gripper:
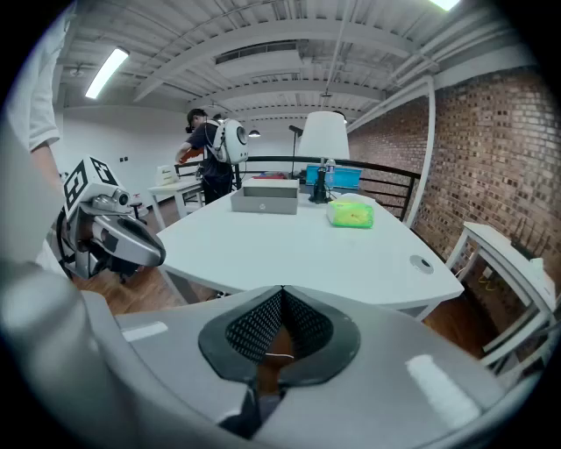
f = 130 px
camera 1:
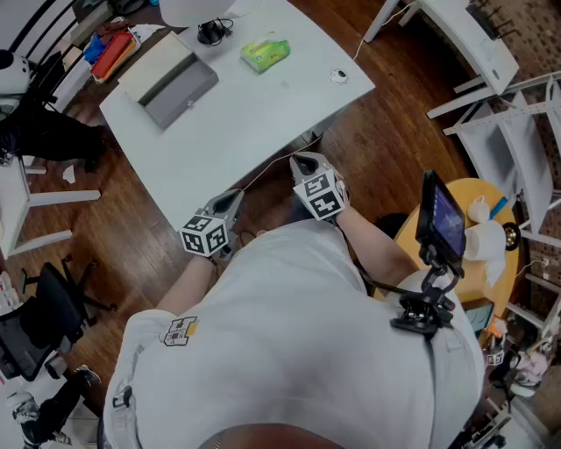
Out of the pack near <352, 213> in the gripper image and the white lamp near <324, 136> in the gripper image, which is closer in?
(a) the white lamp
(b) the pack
b
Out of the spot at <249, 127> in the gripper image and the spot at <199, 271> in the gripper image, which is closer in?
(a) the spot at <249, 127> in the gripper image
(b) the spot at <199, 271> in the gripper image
b
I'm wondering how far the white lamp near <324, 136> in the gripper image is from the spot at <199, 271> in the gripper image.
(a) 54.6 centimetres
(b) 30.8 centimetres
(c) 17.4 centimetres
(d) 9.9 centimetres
a
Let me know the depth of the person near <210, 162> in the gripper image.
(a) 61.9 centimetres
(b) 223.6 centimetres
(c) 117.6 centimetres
c
